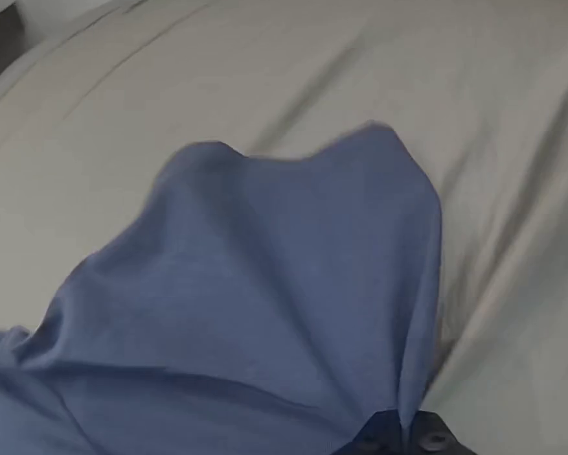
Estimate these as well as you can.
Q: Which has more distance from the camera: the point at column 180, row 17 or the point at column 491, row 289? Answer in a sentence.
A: The point at column 180, row 17 is the more distant one.
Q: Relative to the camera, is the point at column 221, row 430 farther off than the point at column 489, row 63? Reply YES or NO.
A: NO
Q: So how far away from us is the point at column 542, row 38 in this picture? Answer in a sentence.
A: It's 26.1cm away.
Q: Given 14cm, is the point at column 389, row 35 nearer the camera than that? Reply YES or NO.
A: NO
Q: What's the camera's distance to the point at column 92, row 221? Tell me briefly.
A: Maybe 22.5cm.
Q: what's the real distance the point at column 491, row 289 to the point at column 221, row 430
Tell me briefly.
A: 12.0cm
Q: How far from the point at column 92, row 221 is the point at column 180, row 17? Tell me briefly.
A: 46.8cm
